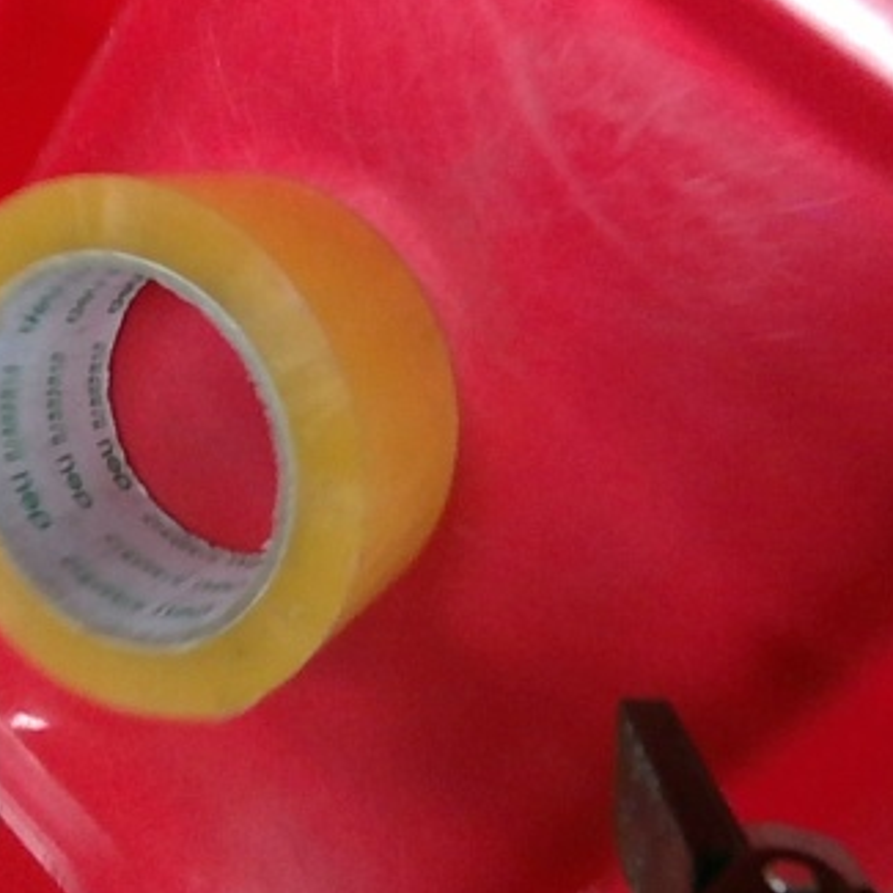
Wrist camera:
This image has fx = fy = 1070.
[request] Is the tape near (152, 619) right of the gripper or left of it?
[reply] Left
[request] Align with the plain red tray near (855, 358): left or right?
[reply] Right
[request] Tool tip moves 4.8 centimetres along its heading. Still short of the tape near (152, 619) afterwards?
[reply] Yes
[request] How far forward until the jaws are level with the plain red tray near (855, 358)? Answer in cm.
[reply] 4.4 centimetres
